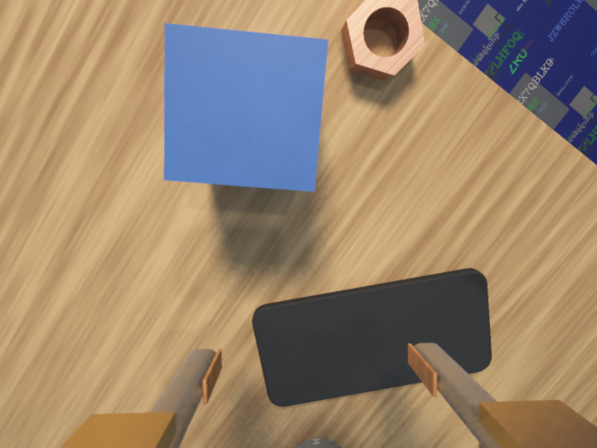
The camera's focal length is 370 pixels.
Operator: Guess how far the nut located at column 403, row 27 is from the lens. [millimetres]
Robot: 205 mm.
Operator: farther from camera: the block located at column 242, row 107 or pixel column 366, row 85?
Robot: Pixel column 366, row 85.
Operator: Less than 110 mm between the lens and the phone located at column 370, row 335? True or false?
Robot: False.
